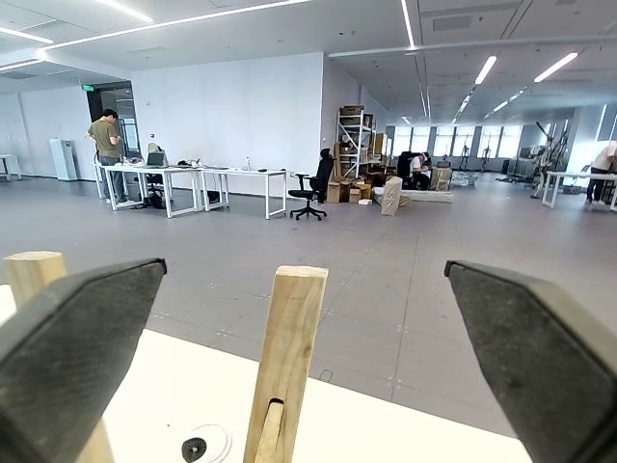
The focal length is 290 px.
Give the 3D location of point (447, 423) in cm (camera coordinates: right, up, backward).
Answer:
(15.8, -19.7, -32.9)

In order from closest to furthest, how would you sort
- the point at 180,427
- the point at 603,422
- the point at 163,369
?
the point at 603,422 → the point at 180,427 → the point at 163,369

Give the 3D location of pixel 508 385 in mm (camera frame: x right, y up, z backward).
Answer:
(47, -32, -68)

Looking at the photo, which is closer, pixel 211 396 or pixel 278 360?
pixel 278 360

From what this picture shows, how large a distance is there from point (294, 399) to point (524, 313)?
0.299 feet

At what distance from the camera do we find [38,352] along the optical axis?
4.9 cm

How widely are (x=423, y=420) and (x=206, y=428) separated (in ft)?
0.81

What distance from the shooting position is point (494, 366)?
2.87 inches

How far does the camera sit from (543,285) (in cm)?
6.4

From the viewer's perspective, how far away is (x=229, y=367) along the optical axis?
41.8 centimetres

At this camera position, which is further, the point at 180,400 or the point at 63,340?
the point at 180,400

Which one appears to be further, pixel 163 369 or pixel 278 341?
pixel 163 369

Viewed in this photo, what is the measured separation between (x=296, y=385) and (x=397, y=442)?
263 mm

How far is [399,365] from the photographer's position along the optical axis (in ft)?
4.44

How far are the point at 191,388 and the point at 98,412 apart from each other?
14.42 inches

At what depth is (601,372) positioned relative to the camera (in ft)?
0.15

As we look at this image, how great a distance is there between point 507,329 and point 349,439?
309 millimetres

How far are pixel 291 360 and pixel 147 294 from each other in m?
0.06

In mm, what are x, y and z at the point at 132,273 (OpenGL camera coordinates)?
(-47, -7, -79)

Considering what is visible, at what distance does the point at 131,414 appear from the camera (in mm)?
346

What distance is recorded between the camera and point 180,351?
44.7 cm

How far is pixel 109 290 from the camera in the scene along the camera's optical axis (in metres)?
0.07

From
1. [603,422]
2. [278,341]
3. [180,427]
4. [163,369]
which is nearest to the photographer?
[603,422]
